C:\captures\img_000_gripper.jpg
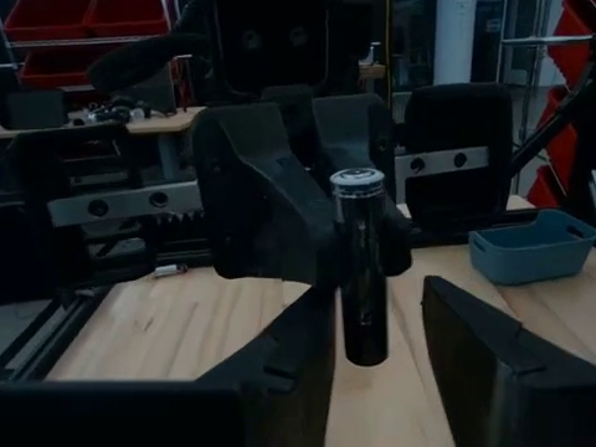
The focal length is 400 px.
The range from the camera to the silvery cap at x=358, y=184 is 7.8 centimeters.
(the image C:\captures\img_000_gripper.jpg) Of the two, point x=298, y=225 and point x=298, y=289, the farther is point x=298, y=289.
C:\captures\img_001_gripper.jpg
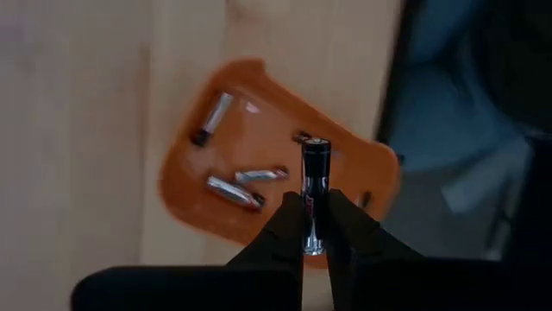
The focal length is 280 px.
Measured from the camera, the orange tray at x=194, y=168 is 20.7 centimeters away.
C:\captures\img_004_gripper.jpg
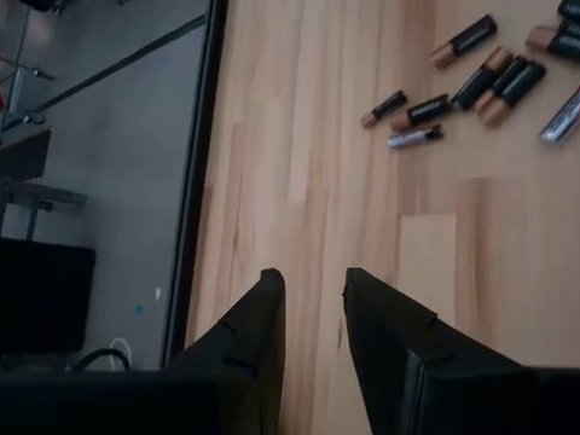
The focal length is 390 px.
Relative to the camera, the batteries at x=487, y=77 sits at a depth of 28.9 centimeters.
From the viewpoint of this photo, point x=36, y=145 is 328.5 centimeters away.
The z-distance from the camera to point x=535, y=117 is 27.4 centimeters.
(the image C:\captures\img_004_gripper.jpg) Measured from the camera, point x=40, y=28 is 381.3 centimeters away.
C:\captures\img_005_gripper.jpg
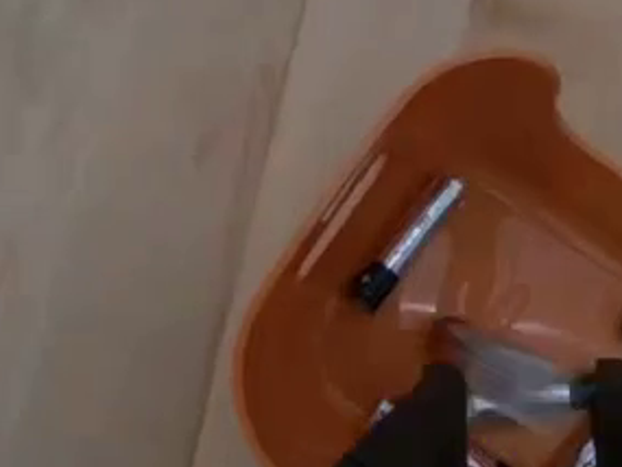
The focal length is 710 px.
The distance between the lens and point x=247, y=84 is 20.6 centimeters.
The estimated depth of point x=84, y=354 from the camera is 19.9 centimeters.
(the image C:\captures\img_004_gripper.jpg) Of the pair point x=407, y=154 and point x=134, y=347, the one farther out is point x=134, y=347.
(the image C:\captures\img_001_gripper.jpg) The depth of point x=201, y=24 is 19.2 centimeters.
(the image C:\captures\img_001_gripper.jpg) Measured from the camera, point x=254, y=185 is 22.9 centimeters away.
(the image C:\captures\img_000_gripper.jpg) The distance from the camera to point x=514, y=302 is 47.3 centimeters.
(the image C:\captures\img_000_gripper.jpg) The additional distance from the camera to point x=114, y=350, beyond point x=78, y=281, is 32.0 centimeters.
